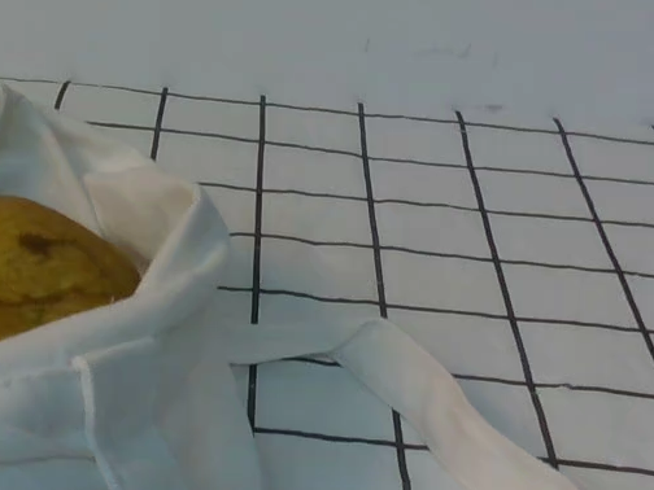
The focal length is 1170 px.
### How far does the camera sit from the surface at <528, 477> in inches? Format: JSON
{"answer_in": 14.8}

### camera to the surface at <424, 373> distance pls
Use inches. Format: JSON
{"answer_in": 16.0}

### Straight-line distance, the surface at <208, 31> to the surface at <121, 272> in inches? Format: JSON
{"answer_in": 9.7}

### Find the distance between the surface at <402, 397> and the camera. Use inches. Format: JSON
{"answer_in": 16.2}

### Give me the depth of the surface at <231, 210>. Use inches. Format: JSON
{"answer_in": 20.2}

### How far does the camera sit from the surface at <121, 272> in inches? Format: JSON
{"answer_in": 14.4}

